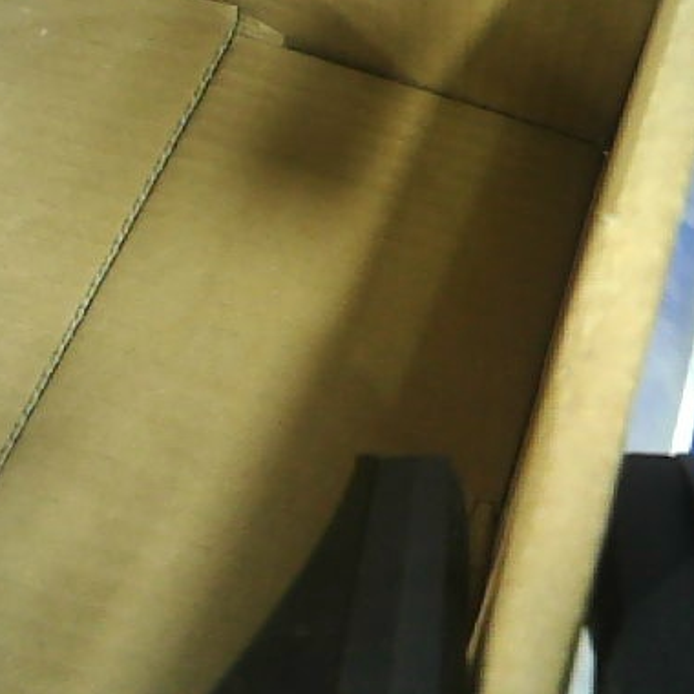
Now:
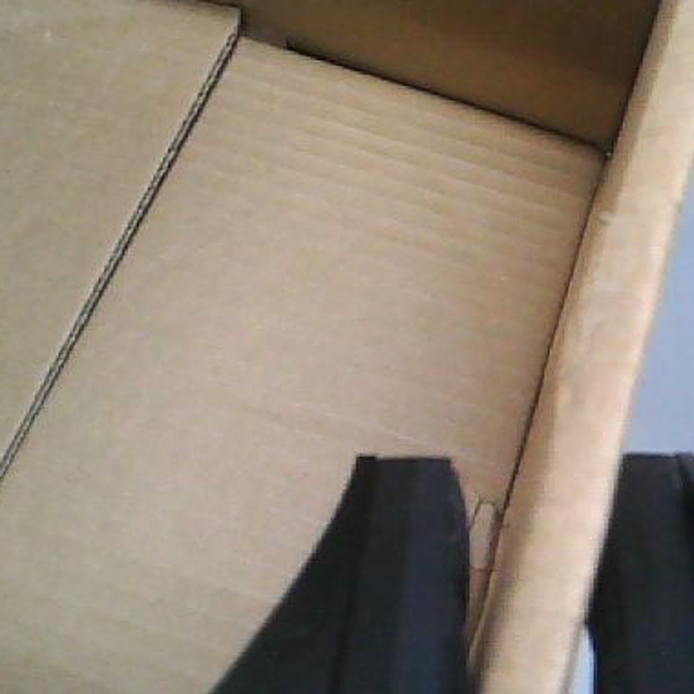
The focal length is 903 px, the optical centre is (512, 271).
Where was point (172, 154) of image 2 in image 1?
[169, 151]
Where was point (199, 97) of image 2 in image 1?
[196, 94]
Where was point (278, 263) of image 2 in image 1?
[272, 258]
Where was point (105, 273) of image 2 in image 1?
[99, 268]
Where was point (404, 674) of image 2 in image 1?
on the gripper
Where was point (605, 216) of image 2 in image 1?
moved
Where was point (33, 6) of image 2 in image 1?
[25, 2]
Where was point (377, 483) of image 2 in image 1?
on the gripper
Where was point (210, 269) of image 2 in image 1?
[205, 264]
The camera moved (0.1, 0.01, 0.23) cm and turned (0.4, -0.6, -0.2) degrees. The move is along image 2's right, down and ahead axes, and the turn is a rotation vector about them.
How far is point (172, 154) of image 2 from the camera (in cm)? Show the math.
Match in image 1: (169, 151)
Lens distortion: small
Corrected for the turn = (169, 151) rotated by (-0.4, 0.6, 0.2) degrees = (180, 157)
Parallax in x = 180 - 172 = 8 px, too small to triangulate
Depth by eye ≈ 32.6 cm
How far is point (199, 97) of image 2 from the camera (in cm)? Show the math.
Match in image 1: (196, 94)
Lens distortion: small
Corrected for the turn = (196, 94) rotated by (-0.4, 0.6, 0.2) degrees = (208, 100)
Parallax in x = 208 - 199 = 9 px, too small to triangulate
Depth by eye ≈ 33.5 cm
